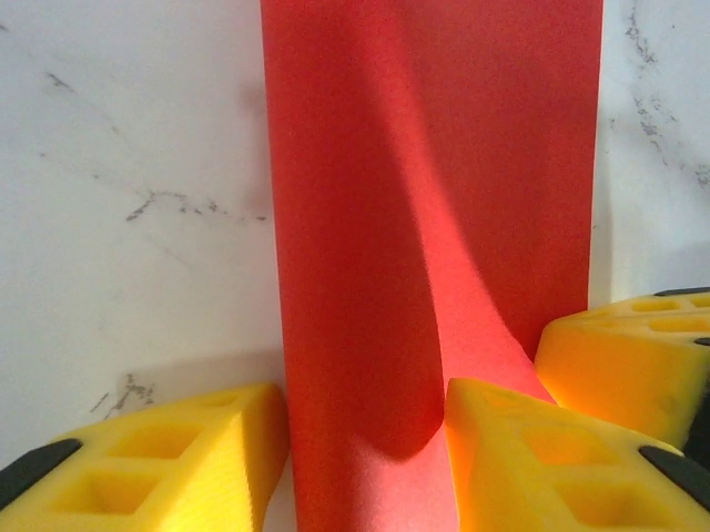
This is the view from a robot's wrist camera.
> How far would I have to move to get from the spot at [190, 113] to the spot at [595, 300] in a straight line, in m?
0.114
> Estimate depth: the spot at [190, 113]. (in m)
0.076
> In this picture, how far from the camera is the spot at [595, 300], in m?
0.123
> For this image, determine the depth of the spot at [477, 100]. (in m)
0.095
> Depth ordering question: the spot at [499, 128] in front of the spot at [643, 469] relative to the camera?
No.
